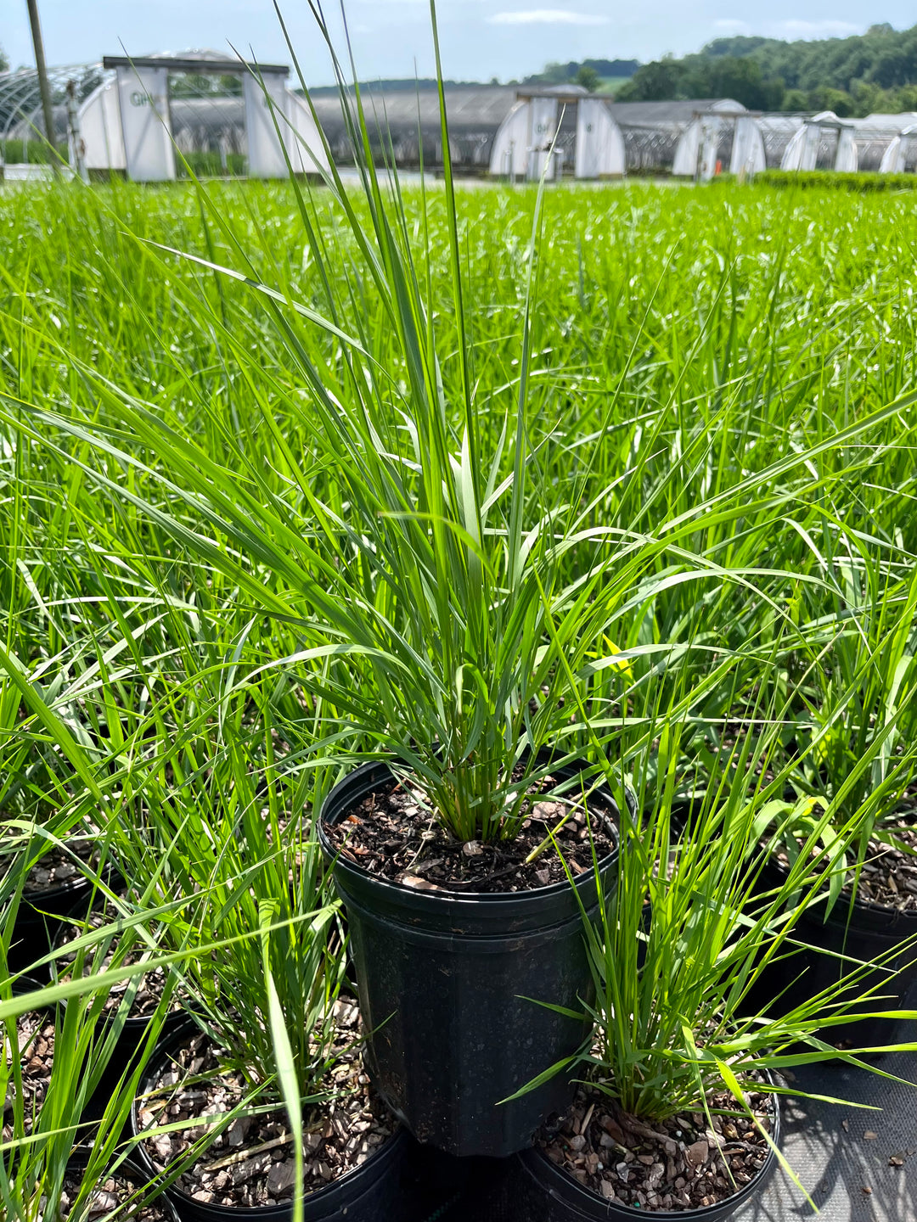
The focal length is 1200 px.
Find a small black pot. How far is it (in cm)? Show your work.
Pixel: (466, 993)
Edge pixels: (385, 765), (514, 1150)
Apparent size = sqrt((514 - 385)**2 + (1150 - 765)**2) = 406 px
Real size ~ 21.3 cm
Distance = focal length * real size / apparent size = 1200 * 21.3 / 406 = 63.0 cm
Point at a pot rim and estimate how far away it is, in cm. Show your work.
Pixel: (445, 891)
Edge pixels: (318, 838), (614, 861)
Apparent size = sqrt((614 - 318)**2 + (861 - 838)**2) = 297 px
Real size ~ 15.3 cm
Distance = focal length * real size / apparent size = 1200 * 15.3 / 297 = 61.8 cm
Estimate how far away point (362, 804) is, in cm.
64.8
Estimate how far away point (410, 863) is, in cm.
63.3
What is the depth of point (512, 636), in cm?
61.8
